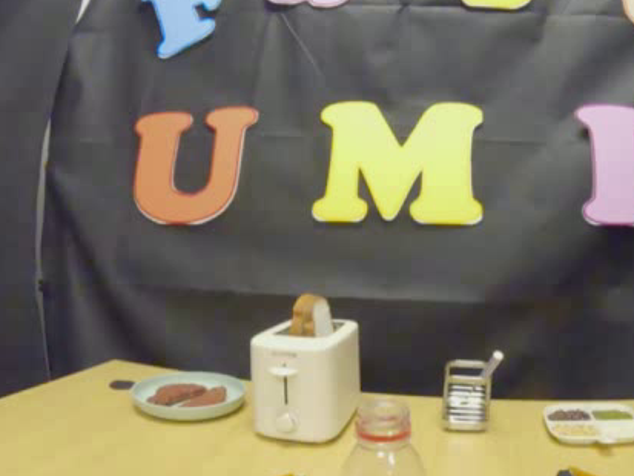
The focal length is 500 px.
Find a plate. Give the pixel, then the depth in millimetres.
(191, 413), 673 mm
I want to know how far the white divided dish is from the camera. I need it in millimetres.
574 mm
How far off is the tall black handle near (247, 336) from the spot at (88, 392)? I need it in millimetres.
no tall black handle in this image
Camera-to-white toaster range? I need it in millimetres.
631 mm
